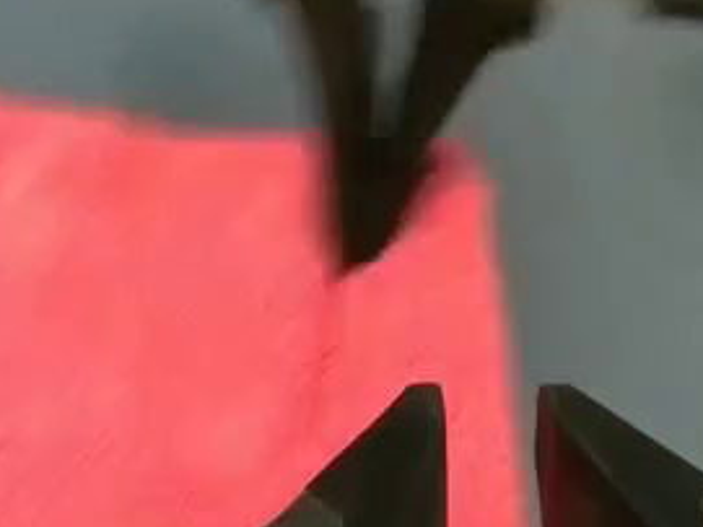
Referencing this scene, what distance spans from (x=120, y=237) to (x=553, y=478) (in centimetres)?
15.5

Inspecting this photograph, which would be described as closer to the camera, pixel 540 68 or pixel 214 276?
pixel 214 276

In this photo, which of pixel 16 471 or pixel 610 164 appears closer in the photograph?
pixel 16 471

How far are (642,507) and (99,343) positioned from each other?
0.516ft

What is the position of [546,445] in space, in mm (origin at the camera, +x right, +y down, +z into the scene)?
(22, 21, 95)

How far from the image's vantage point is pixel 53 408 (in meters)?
0.192

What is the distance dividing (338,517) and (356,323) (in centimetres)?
14.2

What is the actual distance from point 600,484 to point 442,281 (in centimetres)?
14.7

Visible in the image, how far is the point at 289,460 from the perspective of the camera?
192mm

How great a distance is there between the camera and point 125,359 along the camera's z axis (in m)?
0.201

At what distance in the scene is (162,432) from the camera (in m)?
0.192

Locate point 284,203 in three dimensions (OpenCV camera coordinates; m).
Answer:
(-0.018, -0.016, 0.231)

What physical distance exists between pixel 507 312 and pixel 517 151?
0.210ft

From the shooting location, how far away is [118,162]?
0.764 ft

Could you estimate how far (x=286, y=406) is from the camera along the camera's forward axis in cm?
19.9

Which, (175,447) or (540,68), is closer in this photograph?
(175,447)

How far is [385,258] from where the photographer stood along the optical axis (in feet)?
0.734

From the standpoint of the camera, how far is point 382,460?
0.082 m

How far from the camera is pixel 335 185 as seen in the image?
0.211 meters

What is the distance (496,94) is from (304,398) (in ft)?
0.456

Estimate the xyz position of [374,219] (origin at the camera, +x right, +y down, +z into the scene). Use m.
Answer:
(0.006, -0.011, 0.214)
